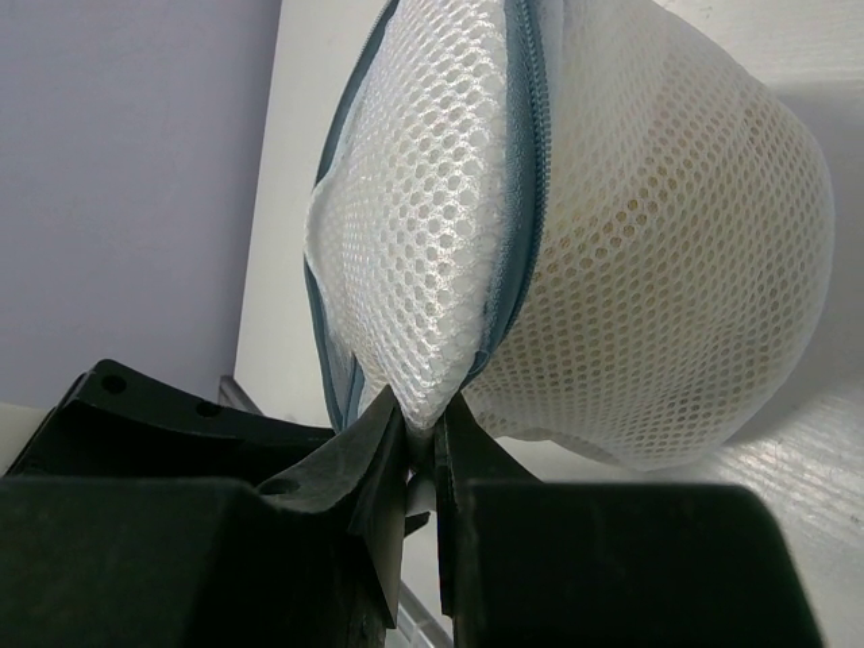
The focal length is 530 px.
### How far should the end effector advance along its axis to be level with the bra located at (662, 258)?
1.0cm

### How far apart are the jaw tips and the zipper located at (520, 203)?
7.0cm

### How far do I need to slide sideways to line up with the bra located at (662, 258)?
right by 5.7cm

